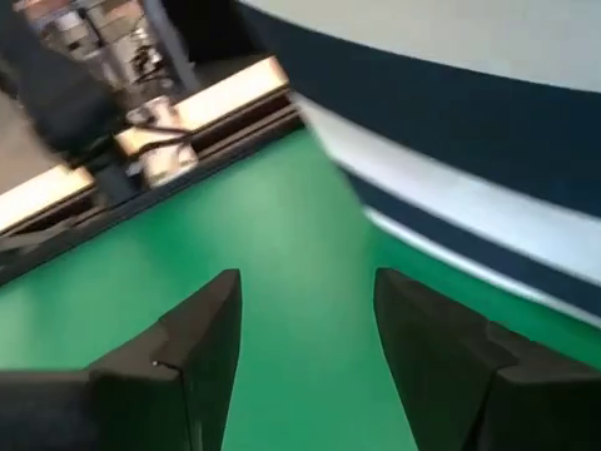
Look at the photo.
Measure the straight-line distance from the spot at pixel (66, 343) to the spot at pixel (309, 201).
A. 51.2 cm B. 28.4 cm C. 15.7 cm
B. 28.4 cm
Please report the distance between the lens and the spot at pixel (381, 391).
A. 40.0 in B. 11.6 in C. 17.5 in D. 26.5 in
B. 11.6 in
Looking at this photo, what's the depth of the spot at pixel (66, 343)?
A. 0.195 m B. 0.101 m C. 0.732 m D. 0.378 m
D. 0.378 m
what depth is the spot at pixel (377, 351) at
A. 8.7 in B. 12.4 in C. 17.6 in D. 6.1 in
B. 12.4 in
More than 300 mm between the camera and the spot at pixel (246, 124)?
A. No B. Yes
B. Yes
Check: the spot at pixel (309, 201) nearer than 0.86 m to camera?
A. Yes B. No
A. Yes
